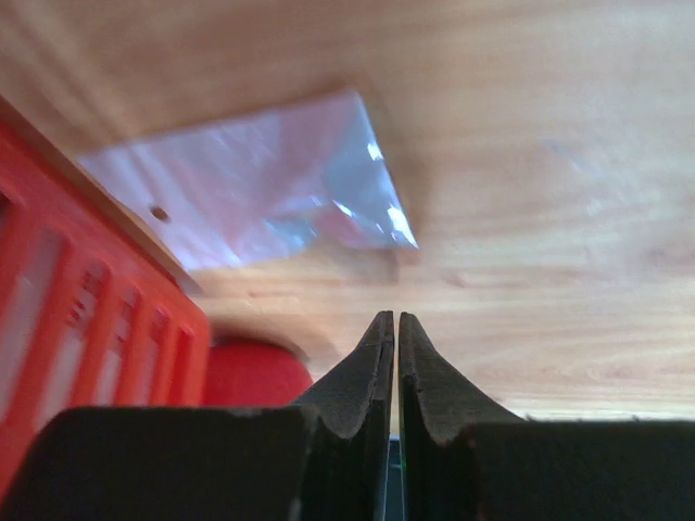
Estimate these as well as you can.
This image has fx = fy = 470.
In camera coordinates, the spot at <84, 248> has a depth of 0.122 m.
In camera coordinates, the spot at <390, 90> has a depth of 0.092 m.
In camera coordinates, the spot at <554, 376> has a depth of 0.221 m.
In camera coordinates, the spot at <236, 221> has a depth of 0.141 m.
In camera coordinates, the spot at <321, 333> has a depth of 0.209 m.
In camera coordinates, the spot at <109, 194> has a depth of 0.138 m.
